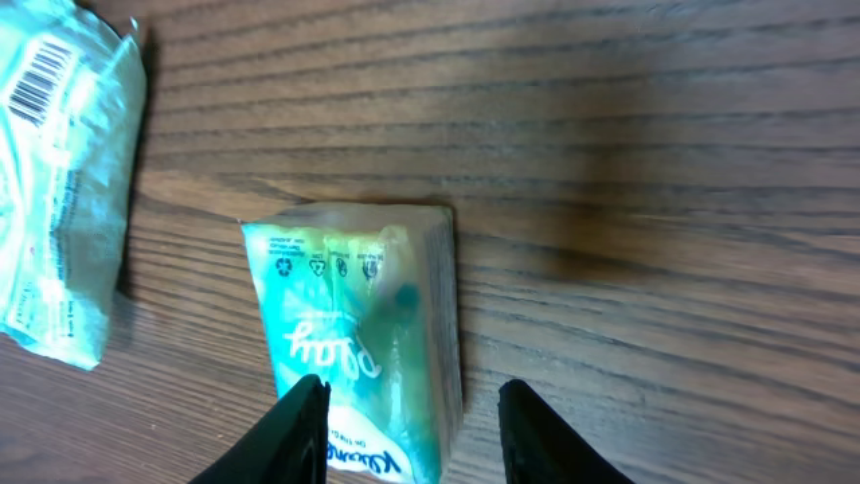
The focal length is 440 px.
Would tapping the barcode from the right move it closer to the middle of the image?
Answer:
no
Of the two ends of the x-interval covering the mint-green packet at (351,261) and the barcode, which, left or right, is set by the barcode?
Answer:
left
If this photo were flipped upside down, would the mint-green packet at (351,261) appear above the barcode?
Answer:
yes
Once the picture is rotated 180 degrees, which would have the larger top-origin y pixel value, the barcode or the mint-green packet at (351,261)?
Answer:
the barcode
